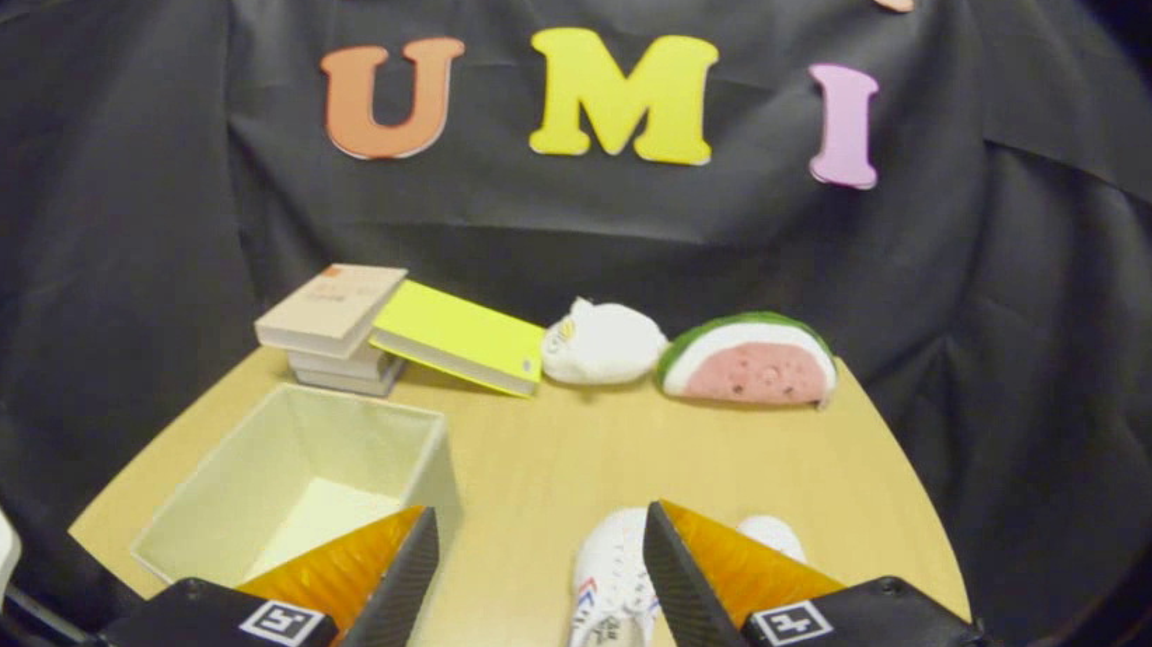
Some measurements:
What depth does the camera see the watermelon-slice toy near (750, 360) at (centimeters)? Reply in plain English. The watermelon-slice toy near (750, 360) appears at a camera distance of 62.0 centimeters.
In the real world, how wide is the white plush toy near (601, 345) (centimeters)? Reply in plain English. Measured across, the white plush toy near (601, 345) comes to 18.4 centimeters.
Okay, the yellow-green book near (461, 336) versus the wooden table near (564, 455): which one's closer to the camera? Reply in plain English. In the depth comparison of the yellow-green book near (461, 336) and the wooden table near (564, 455), the closer one is the wooden table.
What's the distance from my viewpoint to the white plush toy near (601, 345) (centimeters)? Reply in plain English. The white plush toy near (601, 345) is at a depth of 66.0 centimeters.
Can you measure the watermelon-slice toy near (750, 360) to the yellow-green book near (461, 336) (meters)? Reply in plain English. The real-world distance between the watermelon-slice toy near (750, 360) and the yellow-green book near (461, 336) is approximately 0.434 meters.
